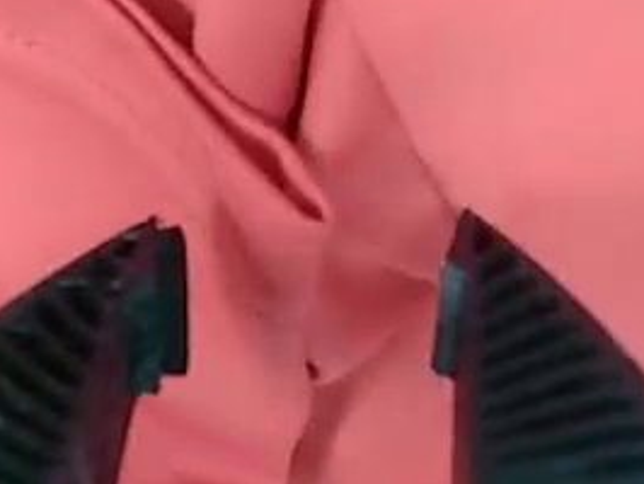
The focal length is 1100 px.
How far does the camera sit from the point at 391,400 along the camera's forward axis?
7.16 inches

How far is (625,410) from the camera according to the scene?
0.10 meters

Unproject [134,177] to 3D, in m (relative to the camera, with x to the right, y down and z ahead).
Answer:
(-0.027, -0.009, 0.156)

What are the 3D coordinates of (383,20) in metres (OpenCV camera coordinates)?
(0.008, -0.028, 0.139)

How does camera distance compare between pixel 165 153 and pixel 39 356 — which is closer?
pixel 39 356

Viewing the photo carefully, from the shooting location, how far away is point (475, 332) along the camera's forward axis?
0.11 metres

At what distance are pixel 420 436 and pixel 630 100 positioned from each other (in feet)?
0.23

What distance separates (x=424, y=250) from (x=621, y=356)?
0.179ft

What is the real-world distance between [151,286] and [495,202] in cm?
5.5

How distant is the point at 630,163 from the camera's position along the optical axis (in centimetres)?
15.0

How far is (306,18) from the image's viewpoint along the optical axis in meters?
0.14

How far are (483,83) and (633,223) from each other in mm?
30

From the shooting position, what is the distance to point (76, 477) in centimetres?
9.8

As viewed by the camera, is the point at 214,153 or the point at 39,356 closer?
the point at 39,356

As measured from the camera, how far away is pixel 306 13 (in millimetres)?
140

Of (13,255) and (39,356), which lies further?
(13,255)

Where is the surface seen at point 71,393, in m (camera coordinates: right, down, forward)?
(-0.024, 0.014, 0.104)

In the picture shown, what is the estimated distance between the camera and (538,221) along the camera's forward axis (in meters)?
0.16

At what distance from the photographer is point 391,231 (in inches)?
6.24

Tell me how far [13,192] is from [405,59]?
0.06 meters
